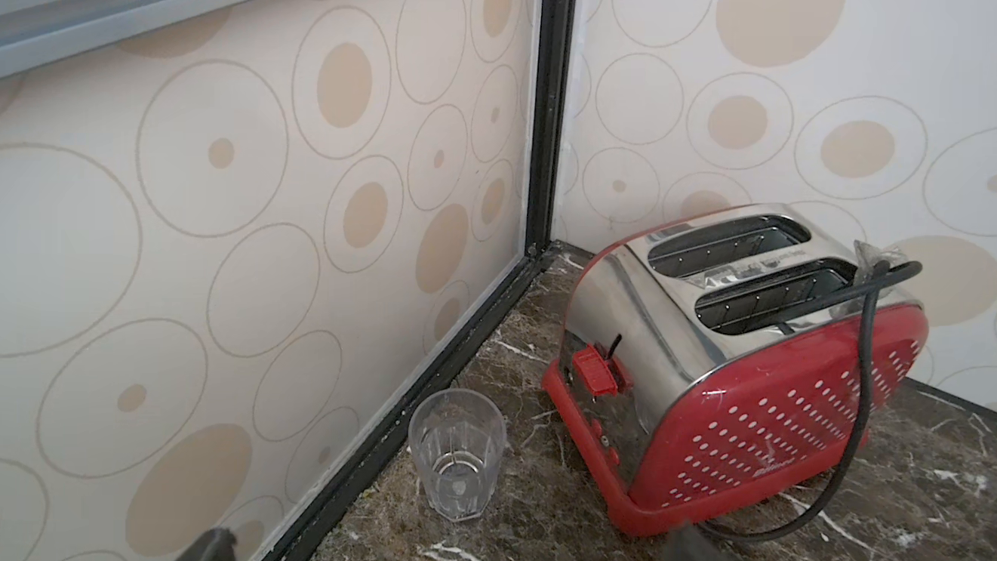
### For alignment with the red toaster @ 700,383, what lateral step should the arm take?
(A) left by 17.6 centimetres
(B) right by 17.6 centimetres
B

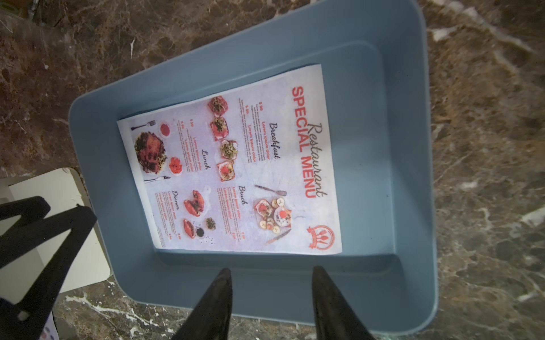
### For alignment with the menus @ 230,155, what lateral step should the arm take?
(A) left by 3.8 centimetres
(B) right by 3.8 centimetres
A

